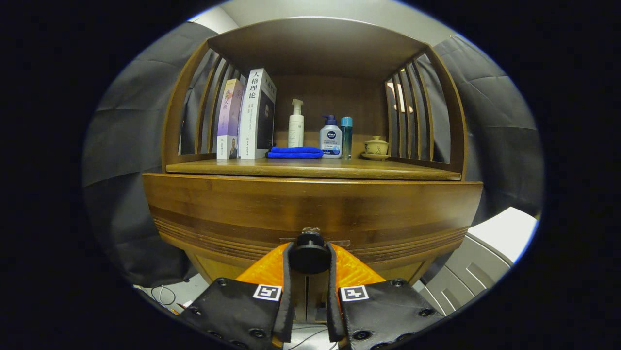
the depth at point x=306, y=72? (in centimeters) 45.8 cm
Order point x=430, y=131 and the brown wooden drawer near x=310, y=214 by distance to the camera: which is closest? the brown wooden drawer near x=310, y=214
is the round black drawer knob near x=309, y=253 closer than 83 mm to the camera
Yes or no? no
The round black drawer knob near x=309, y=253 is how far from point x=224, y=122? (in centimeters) 36.1 cm
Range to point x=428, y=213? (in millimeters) 181 mm
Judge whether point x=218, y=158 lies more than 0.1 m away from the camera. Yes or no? yes
